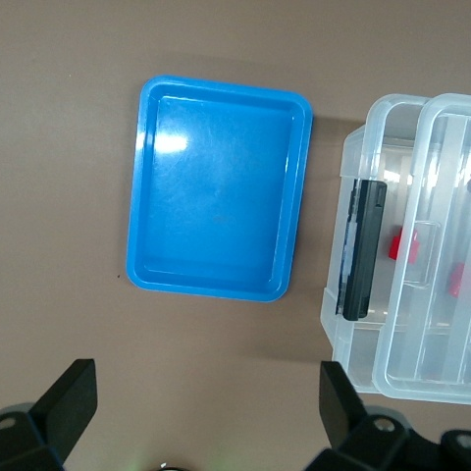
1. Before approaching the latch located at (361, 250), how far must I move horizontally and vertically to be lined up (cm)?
It needs 17.2 cm right and 2.1 cm up.
